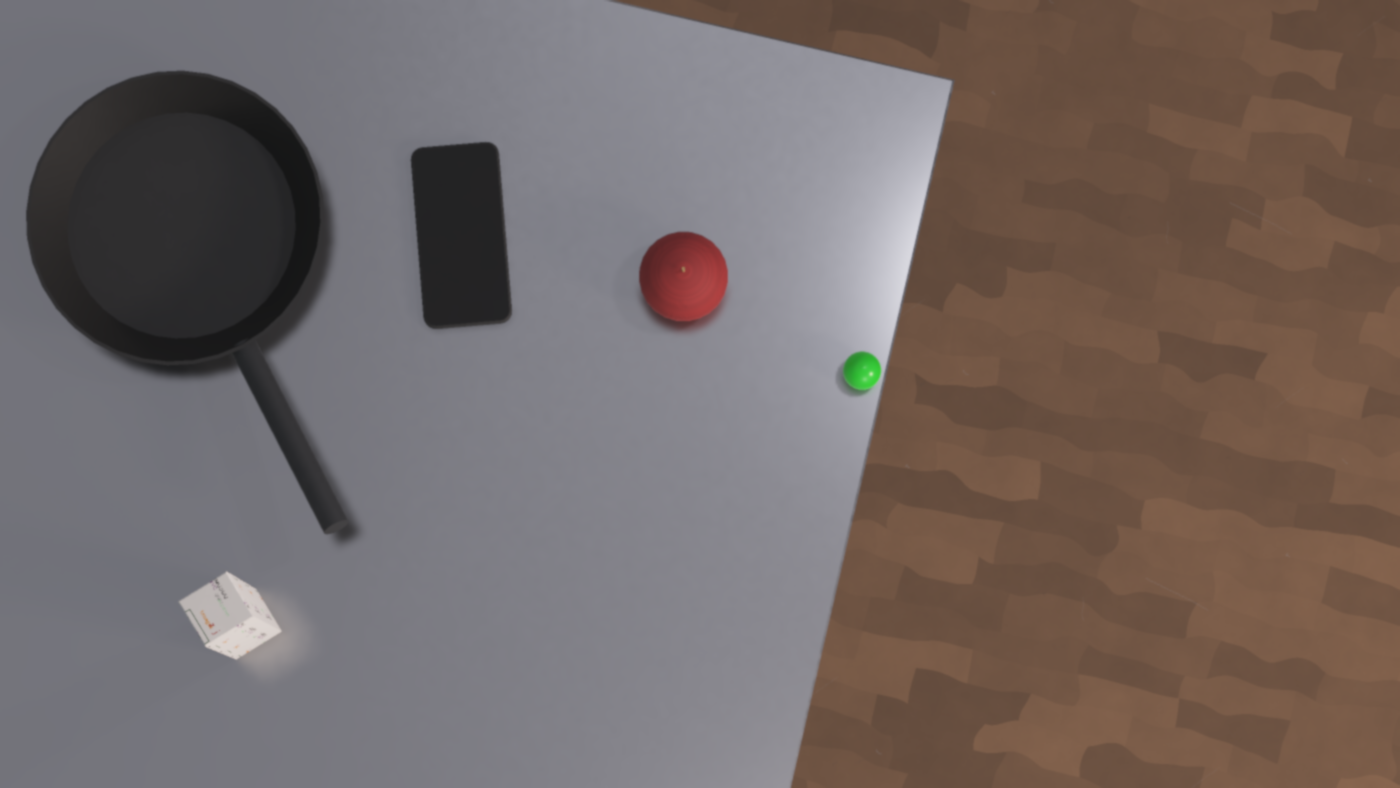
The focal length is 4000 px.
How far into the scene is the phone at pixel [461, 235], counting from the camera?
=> 3.25 m
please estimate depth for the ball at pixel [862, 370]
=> 3.22 m
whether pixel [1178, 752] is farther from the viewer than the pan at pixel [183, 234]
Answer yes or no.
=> yes
